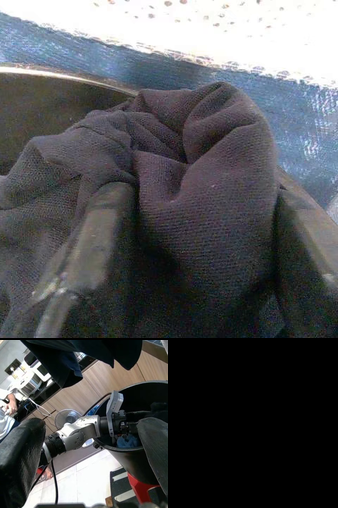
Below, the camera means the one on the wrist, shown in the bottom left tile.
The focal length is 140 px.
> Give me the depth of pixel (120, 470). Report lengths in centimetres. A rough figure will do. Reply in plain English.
Relative to the camera, pixel (120, 470) sits at a depth of 100 centimetres.
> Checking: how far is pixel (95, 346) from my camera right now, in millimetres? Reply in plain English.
In this image, the depth of pixel (95, 346) is roughly 285 millimetres.
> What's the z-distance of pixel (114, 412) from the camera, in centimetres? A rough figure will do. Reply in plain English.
From the lens, pixel (114, 412) is about 33 centimetres away.
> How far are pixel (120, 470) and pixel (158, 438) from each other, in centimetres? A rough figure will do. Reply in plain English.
The distance separating pixel (120, 470) and pixel (158, 438) is roughly 101 centimetres.
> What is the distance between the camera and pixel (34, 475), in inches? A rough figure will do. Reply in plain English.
Pixel (34, 475) has a depth from the camera of 3 inches.
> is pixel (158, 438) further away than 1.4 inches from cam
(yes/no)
Yes.
